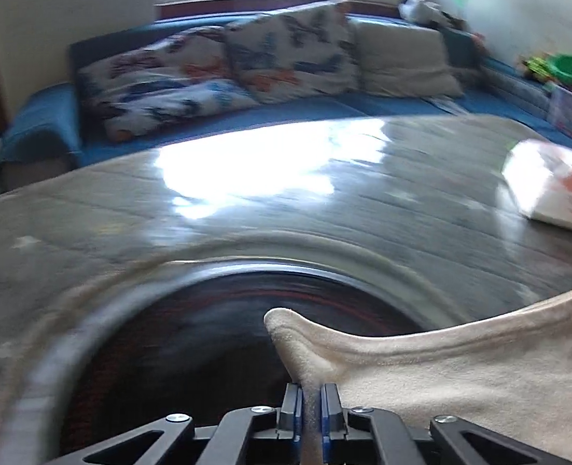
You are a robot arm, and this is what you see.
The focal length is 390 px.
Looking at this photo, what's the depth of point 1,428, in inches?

5.9 inches

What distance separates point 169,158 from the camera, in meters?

0.392 meters

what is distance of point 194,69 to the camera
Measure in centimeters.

147.9 centimeters

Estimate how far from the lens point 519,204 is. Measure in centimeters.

33.4 centimeters

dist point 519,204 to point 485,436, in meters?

0.330 meters

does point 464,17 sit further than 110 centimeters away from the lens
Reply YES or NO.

YES

